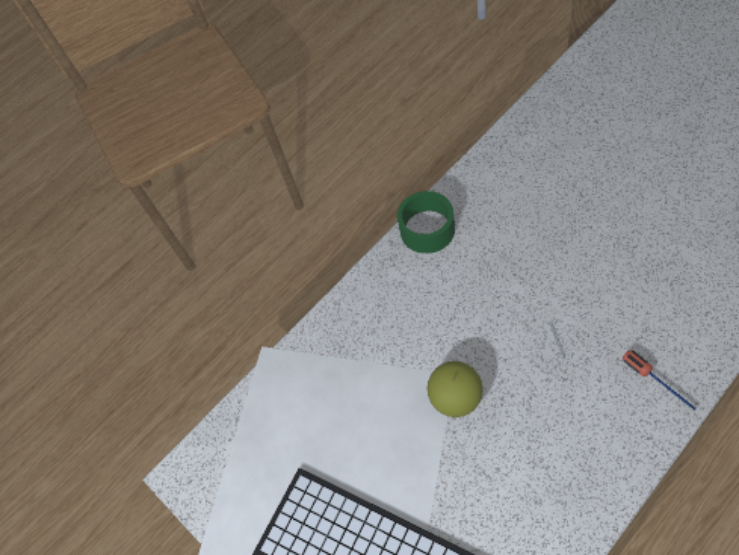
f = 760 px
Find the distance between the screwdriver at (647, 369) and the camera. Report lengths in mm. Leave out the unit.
1078
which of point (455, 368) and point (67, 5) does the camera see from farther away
point (67, 5)
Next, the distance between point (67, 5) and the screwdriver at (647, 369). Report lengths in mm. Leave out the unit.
1642
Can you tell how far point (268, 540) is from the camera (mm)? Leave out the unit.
1046
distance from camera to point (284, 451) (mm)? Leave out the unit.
1122
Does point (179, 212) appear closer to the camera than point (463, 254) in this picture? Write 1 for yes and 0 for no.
0
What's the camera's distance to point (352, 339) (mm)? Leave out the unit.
1194
